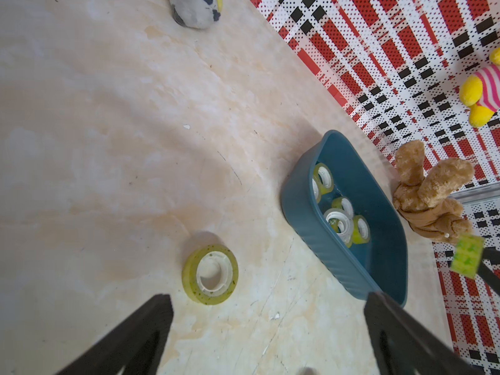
(1) Is the tape roll at column 209, row 275 sitting left or right of the fingertips?
Solution: Left.
(2) Would moving the gripper 0.05 m in its pointing direction leave it still before the tape roll at column 209, row 275?
Solution: Yes.
